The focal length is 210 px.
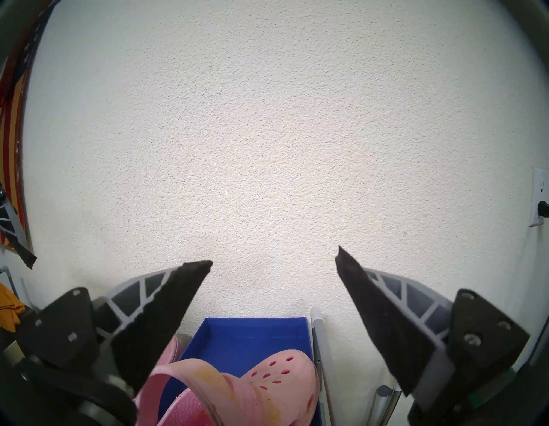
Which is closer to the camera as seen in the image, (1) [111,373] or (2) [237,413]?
(1) [111,373]

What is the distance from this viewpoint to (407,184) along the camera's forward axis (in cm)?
28.0

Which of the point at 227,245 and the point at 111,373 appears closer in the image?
the point at 111,373

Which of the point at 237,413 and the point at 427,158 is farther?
the point at 427,158

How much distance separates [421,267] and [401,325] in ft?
1.00

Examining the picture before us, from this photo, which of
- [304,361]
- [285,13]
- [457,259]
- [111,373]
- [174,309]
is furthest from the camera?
[457,259]

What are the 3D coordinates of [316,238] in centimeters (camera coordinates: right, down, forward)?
(6.7, 4.4, 30.7)

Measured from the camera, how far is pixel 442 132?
26.2cm

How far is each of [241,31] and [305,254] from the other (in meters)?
0.34

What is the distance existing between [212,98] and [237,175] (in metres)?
0.12

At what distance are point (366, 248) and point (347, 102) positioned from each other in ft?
0.69

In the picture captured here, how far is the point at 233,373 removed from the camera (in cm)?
25.8

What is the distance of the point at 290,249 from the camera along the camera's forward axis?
1.030 ft

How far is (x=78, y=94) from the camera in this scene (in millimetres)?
309

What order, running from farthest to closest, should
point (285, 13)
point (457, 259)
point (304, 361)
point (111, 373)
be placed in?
point (457, 259) > point (285, 13) > point (304, 361) > point (111, 373)

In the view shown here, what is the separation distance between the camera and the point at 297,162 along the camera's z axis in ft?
0.96

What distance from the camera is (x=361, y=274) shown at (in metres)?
0.09

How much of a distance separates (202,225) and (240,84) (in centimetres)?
21.6

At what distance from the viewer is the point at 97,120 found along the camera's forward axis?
1.026 ft

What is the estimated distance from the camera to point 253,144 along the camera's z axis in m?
0.29

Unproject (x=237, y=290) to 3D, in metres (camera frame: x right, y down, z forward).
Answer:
(-0.056, 0.134, 0.335)

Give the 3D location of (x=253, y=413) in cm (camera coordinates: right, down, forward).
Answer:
(-1.1, 12.3, 10.6)

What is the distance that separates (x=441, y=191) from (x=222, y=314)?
15.70 inches
